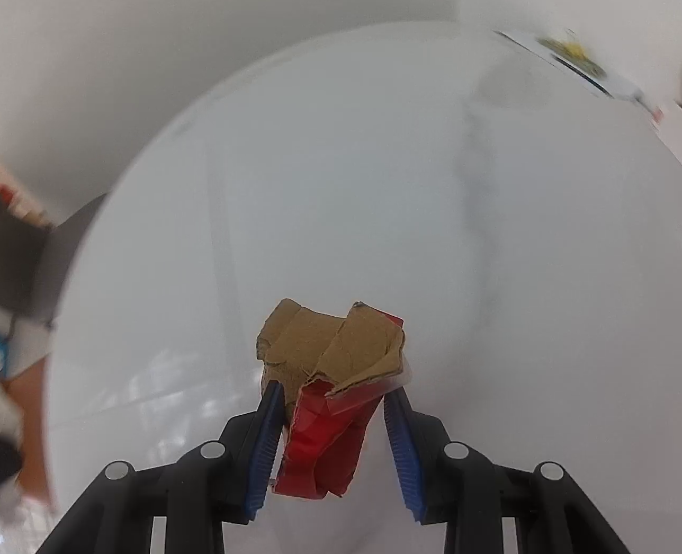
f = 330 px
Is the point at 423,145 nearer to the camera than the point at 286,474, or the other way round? The point at 286,474.
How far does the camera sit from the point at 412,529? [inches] Roughly 5.7in.
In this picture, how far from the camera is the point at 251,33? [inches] Roughly 28.3in.
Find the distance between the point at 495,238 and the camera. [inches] Roughly 9.4in.
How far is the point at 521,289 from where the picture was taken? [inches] Roughly 8.4in.
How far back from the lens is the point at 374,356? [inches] Roughly 3.7in.
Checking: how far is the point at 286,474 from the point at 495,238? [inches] Roughly 8.9in.
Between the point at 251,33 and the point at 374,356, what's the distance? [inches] Roughly 39.2in.
